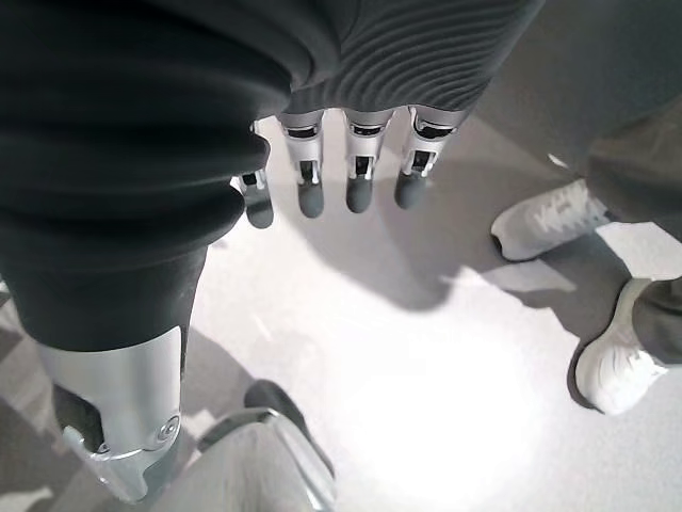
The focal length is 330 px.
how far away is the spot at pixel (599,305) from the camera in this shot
~59.9 centimeters
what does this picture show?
A black and silver robot hand seen from its wrist camera over a light floor, with a person's feet off to the right.
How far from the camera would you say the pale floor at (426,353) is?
~58.0 centimeters
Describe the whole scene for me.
The view looks down past a black ribbed robot hand with silver and grey fingers toward a pale, brightly lit floor. On the right, someone in dark trousers and white shoes is standing nearby. A silver part with a dark rounded end is at the bottom, and shadows fall across the floor.
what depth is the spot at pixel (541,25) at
~73.3 centimeters
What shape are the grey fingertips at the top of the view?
Rounded, elongated ovals
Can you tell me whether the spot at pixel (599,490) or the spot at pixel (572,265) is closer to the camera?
the spot at pixel (599,490)
